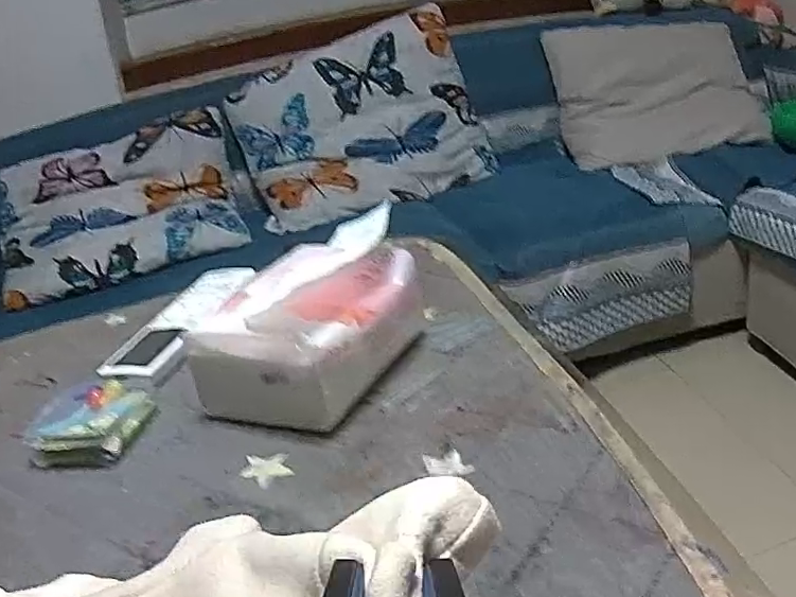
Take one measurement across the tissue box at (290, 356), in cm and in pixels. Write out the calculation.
True size ≈ 14.2 cm
Endpoints: (219, 417), (411, 254)
Size in the image = √((411 - 219)² + (417 - 254)²) = 252 px
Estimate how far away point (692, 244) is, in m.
1.572
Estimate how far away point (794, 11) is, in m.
2.077
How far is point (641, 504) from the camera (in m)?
0.311
